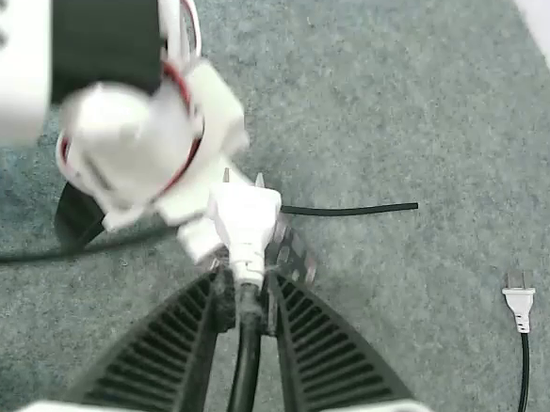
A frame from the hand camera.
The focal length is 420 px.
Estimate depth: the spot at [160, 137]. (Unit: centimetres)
14.8
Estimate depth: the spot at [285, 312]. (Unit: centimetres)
11.0
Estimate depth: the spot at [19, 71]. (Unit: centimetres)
11.0
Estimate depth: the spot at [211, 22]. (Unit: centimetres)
32.9
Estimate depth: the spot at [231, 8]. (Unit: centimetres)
33.6
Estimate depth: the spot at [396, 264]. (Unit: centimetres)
34.6
